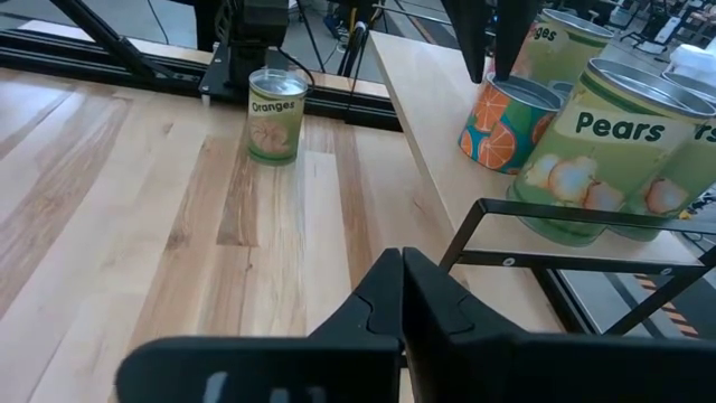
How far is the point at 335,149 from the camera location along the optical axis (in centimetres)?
52.9

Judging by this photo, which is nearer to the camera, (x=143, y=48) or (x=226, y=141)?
(x=226, y=141)

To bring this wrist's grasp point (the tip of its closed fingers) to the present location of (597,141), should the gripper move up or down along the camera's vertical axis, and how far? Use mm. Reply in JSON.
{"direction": "up", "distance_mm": 51}

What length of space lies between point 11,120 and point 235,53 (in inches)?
10.76

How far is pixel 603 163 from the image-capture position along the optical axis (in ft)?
0.652

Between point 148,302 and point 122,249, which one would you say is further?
point 122,249

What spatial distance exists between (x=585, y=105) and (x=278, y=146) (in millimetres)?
338

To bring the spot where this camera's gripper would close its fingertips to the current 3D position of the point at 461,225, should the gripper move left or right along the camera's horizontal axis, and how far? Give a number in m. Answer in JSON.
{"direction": "right", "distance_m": 0.045}

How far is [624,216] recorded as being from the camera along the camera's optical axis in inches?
8.55

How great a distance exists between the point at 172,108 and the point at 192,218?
0.746 ft

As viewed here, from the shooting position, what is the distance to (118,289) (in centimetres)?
29.5

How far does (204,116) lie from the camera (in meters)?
0.512

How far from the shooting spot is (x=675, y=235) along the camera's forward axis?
27.2cm

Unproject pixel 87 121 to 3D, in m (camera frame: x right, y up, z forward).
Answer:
(-0.340, 0.099, 0.443)

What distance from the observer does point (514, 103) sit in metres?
0.263

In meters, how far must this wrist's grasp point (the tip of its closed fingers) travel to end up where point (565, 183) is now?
0.155

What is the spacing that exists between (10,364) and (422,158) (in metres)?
0.316

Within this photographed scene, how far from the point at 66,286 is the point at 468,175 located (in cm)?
32.9

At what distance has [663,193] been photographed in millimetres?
232

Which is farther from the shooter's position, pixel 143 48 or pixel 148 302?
pixel 143 48

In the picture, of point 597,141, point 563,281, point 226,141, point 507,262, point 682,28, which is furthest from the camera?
point 682,28

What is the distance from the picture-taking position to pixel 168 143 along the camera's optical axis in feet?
1.472

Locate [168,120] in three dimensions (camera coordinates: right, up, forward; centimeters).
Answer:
(-26.2, 11.0, 48.5)

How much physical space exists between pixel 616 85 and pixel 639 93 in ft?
0.035

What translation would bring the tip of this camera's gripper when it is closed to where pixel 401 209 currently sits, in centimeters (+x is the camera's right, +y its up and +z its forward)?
(3.9, 0.8, 35.1)

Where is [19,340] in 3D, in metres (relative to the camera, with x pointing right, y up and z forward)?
(-0.239, -0.097, 0.250)

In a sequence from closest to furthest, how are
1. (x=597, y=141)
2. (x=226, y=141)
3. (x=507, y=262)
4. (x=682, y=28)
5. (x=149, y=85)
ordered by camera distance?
(x=597, y=141) < (x=507, y=262) < (x=226, y=141) < (x=149, y=85) < (x=682, y=28)
